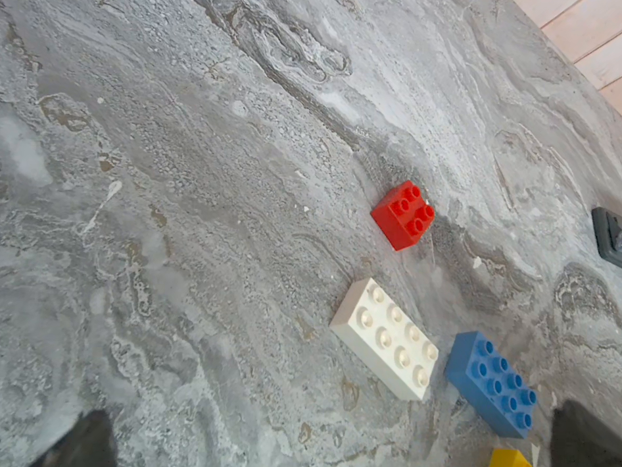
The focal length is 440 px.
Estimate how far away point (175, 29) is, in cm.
26.4
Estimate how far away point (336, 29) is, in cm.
34.8
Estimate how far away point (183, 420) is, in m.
0.197
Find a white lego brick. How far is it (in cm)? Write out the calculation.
Location: (373, 325)
Edges: (365, 363), (410, 319)
Apparent span = √((410 - 365)² + (363 - 319)²) = 63 px
Real span ≈ 3.5 cm
Depth = focal length · real span / apparent span = 440 · 3.5 / 63 = 24.4 cm
